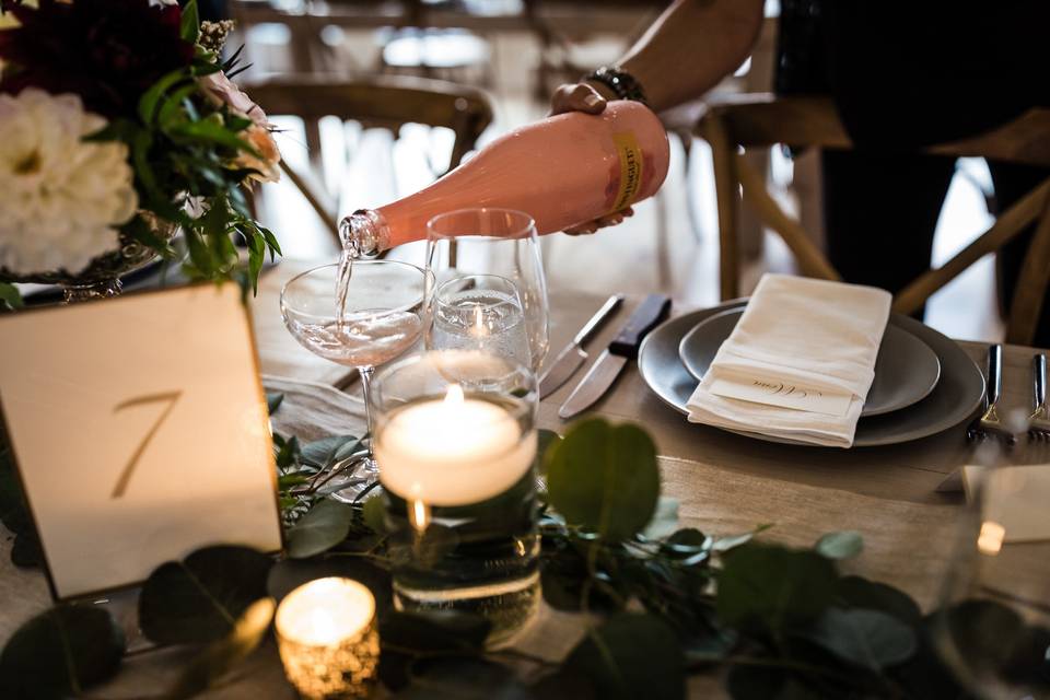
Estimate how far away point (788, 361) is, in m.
0.829
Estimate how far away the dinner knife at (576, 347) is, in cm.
91.6
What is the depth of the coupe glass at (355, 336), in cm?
75.1
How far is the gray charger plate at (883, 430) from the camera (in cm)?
83.0
